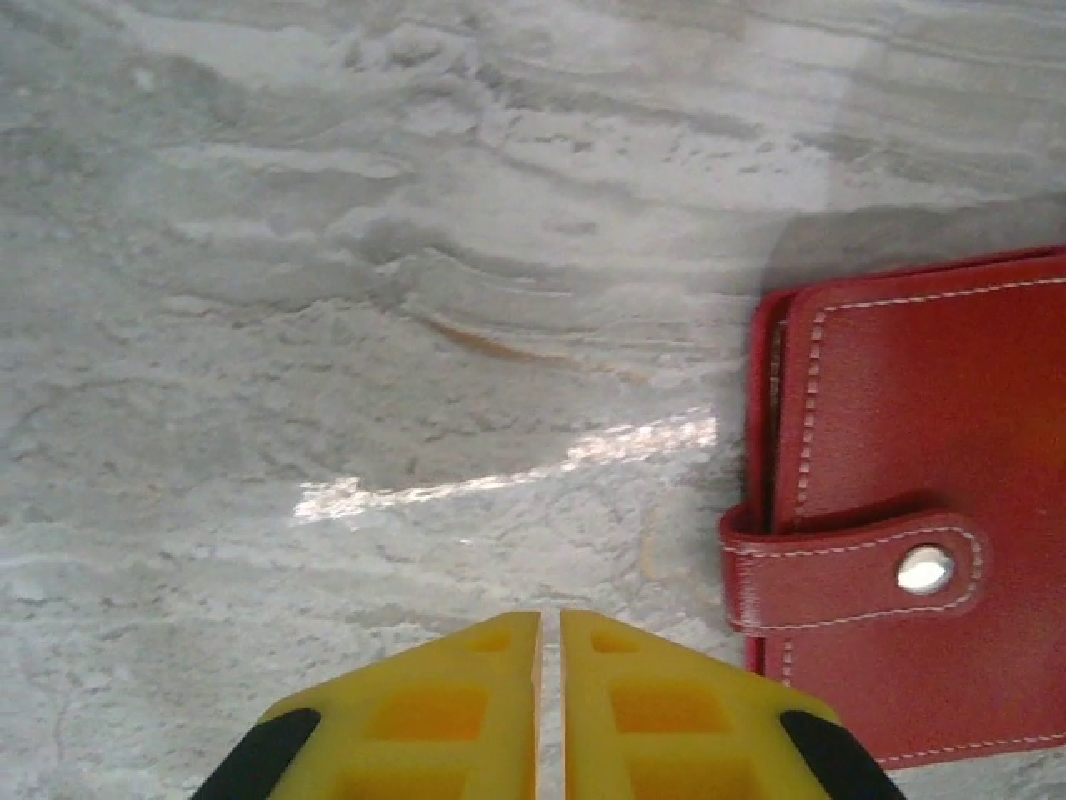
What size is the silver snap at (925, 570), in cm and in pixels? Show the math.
Physical size ≈ 1.0 cm
Endpoints: (898, 570), (953, 570)
Apparent size = 953 - 898 = 55 px
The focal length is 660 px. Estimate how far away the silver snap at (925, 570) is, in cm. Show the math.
Depth = focal length × physical size / apparent size = 660 × 1.0 / 55 = 12.0 cm
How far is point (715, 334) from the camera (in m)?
0.115
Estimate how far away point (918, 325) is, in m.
0.104
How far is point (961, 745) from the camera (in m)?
0.141
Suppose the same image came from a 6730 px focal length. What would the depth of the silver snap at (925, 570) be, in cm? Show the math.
Depth = focal length × physical size / apparent size = 6730 × 1.0 / 55 = 122.4 cm
